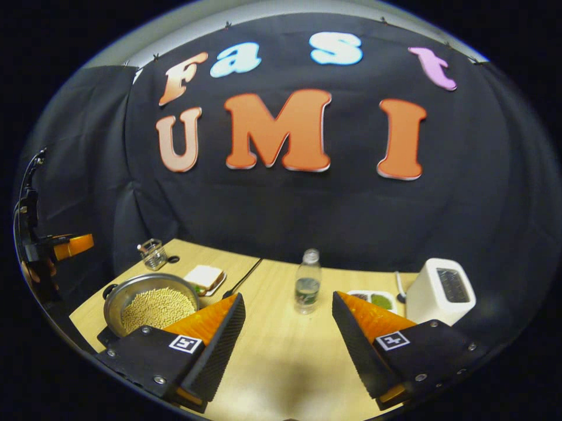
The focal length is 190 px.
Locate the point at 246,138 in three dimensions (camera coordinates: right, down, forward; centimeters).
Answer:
(-10.5, -25.2, 54.9)

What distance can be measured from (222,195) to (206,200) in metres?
0.08

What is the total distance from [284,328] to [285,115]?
0.63 metres

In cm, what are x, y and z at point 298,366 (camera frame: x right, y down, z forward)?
(3.7, 35.0, 25.8)

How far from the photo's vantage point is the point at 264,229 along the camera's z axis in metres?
0.67

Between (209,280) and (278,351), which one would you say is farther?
(209,280)

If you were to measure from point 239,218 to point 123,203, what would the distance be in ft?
2.37

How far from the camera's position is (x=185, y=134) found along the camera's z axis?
587 mm

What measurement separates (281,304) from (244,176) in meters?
0.45

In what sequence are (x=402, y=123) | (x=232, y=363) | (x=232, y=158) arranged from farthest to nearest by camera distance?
(x=232, y=158) > (x=402, y=123) > (x=232, y=363)

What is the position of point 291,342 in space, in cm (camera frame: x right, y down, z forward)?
(2.4, 32.5, 32.5)

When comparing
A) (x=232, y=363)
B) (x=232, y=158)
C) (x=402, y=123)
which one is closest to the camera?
(x=232, y=363)

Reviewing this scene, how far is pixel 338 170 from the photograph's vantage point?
526mm

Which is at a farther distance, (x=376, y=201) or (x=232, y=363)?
(x=376, y=201)

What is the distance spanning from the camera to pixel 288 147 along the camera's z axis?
1.746 feet

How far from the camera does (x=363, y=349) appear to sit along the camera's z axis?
63 millimetres

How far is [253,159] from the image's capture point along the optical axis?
57.7 centimetres

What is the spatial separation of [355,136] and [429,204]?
332 mm

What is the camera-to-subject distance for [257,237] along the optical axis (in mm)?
697

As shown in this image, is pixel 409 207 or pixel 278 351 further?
pixel 409 207

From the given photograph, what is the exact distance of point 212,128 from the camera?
1.813 ft

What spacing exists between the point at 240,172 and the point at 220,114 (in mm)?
235

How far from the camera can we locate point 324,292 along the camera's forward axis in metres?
0.49
